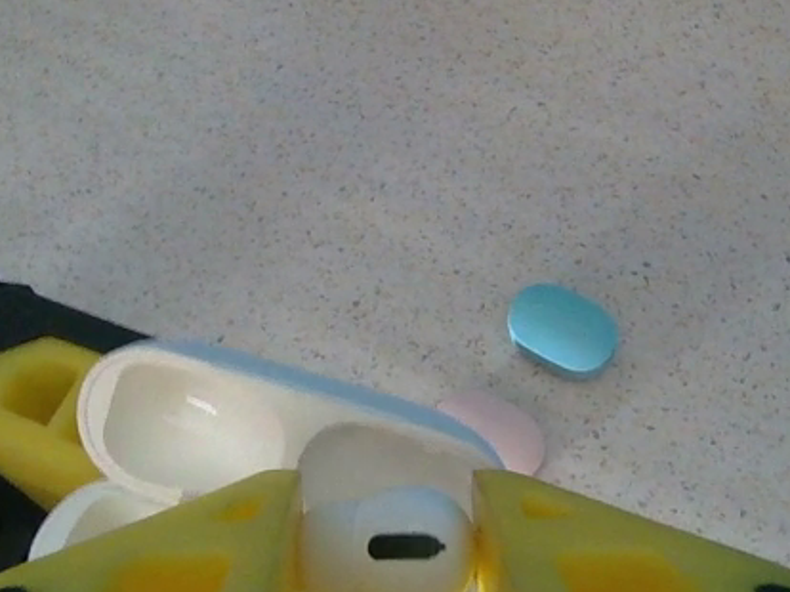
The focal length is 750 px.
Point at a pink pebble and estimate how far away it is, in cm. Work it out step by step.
Pixel: (516, 436)
Edge pixels: (459, 391), (541, 461)
Size in the image = √((541 - 459)² + (461 - 391)²) = 108 px
Actual size ≈ 5.6 cm
Depth = focal length · actual size / size in the image = 750 · 5.6 / 108 = 38.9 cm
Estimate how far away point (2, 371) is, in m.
0.118
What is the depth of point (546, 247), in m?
0.450
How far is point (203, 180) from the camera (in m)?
0.518
